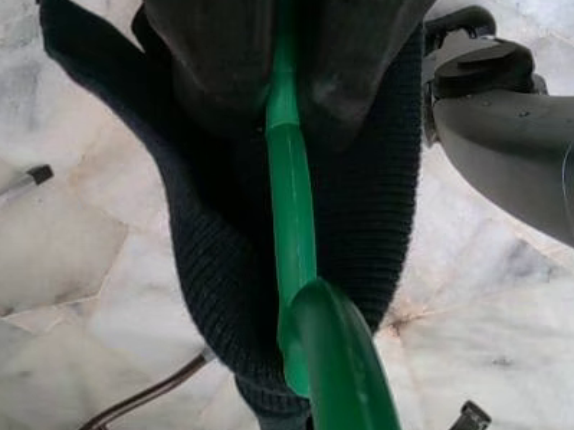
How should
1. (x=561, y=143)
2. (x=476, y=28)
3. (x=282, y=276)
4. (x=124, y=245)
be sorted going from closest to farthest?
(x=282, y=276), (x=561, y=143), (x=476, y=28), (x=124, y=245)

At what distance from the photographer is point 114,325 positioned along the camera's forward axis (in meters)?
1.06

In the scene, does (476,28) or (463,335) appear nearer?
(476,28)

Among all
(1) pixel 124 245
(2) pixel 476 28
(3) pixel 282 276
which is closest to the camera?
(3) pixel 282 276

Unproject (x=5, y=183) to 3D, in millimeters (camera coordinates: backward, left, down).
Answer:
(-921, 473, -52)

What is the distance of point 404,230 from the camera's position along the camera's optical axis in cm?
10.5

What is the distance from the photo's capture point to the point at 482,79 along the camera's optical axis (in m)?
0.41

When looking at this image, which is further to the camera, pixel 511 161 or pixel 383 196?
pixel 511 161

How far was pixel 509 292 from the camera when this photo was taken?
3.389ft

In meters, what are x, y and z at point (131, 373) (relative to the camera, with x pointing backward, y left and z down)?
(-1.117, 0.305, 0.310)

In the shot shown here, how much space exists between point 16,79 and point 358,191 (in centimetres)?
87.5

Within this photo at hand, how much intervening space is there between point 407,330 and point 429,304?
6.8 cm

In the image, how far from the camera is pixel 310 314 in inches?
2.75

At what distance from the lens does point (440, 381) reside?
1137 millimetres

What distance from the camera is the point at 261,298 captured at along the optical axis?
0.303 ft

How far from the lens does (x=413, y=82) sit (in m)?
0.11

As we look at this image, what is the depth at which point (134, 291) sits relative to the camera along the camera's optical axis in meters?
1.02

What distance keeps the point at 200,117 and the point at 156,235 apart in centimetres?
90.3

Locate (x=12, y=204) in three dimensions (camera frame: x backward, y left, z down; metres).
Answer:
(-0.938, 0.468, -0.016)

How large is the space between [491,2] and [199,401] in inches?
34.82

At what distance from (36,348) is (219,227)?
1132 mm

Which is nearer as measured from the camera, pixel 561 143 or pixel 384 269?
pixel 384 269

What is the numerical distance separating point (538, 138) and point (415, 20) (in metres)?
0.29
